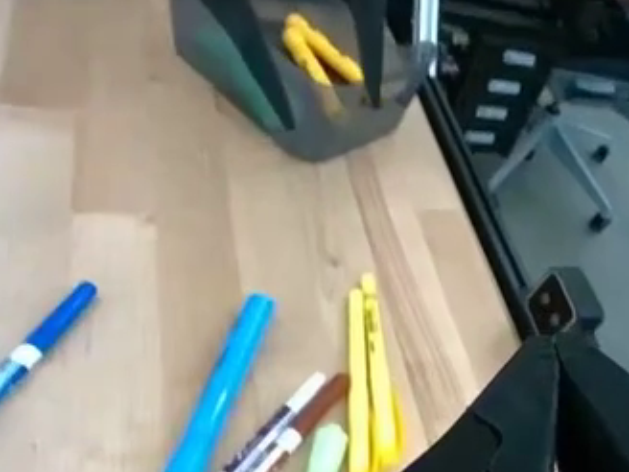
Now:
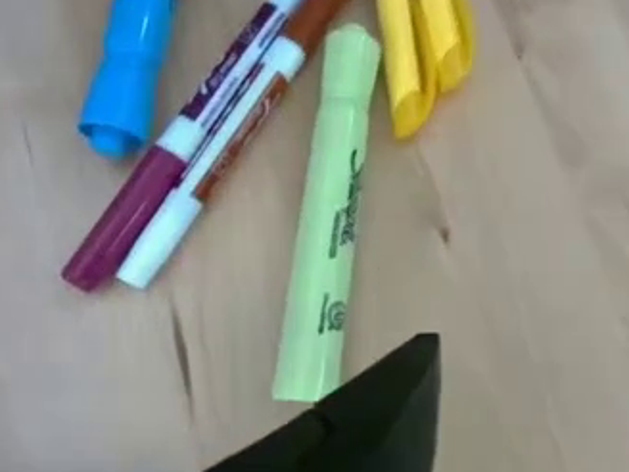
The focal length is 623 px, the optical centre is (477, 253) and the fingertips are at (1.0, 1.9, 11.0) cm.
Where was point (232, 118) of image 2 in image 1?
out of view
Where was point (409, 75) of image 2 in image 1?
[363, 456]
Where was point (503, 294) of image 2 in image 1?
out of view
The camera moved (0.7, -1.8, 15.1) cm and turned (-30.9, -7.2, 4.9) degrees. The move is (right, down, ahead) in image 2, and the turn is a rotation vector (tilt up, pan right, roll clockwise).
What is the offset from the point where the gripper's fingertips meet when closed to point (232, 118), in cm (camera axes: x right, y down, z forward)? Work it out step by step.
Same point in image 1: out of view, so can't triangulate
Depth ≈ 19.3 cm
Right of the camera = (x - centre x) × depth / focal length = (232 - 477) × 19.3 / 623 = -7.6 cm
Down from the camera = (y - centre y) × depth / focal length = (118 - 253) × 19.3 / 623 = -4.2 cm
From the fingertips = (right, down, depth) - fingertips = (-7.6, -4.2, 19.3) - (1.0, 1.9, 11.0) = (-8.6, -6.1, 8.3) cm
Between the fingers? no
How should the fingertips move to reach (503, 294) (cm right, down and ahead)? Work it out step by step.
Same point in image 1: out of view, so can't triangulate
Depth ≈ 21.4 cm
Right of the camera = (x - centre x) × depth / focal length = (503 - 477) × 21.4 / 623 = 0.9 cm
Down from the camera = (y - centre y) × depth / focal length = (294 - 253) × 21.4 / 623 = 1.4 cm
From the fingertips = (right, down, depth) - fingertips = (0.9, 1.4, 21.4) - (1.0, 1.9, 11.0) = (-0.1, -0.5, 10.4) cm
Between the fingers? no
